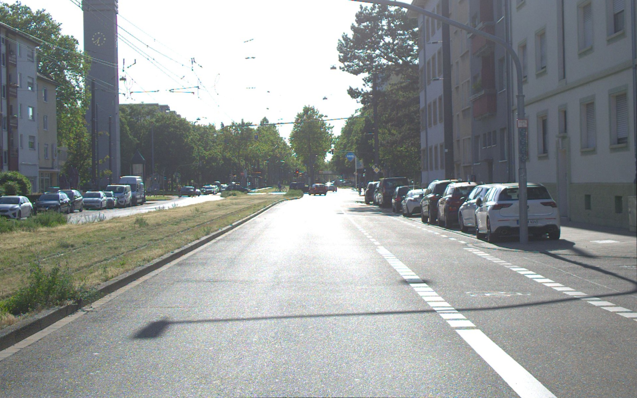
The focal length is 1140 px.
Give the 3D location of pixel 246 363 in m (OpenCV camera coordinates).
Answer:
(-0.60, 1.43, 9.67)

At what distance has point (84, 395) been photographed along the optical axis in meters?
8.23

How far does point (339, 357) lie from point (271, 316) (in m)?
3.11

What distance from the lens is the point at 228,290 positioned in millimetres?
16376

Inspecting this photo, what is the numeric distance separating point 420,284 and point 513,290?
156 centimetres

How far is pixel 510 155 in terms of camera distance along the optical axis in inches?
2047

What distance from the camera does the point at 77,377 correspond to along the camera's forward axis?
9.06 m

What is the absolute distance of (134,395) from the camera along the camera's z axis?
26.6 feet

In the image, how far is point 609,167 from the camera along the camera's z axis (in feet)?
113

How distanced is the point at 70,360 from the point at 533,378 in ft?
13.3

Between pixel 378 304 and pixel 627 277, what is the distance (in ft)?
18.2

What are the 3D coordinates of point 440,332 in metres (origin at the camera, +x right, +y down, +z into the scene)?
(1.25, 1.38, 11.48)

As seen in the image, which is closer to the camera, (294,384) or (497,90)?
(294,384)

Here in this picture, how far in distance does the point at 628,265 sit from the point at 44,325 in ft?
38.9

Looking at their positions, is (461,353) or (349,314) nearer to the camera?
(461,353)

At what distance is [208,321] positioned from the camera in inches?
497

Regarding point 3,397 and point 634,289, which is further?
point 634,289

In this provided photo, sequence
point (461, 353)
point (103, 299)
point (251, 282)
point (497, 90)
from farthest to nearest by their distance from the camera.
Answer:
point (497, 90) > point (251, 282) > point (103, 299) > point (461, 353)

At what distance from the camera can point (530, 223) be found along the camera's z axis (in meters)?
27.0

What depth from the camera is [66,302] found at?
13.3m

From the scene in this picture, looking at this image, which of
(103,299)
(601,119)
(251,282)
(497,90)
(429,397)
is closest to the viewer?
(429,397)

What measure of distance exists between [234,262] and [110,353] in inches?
453

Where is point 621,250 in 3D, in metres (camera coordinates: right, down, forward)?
(6.32, 1.15, 23.54)
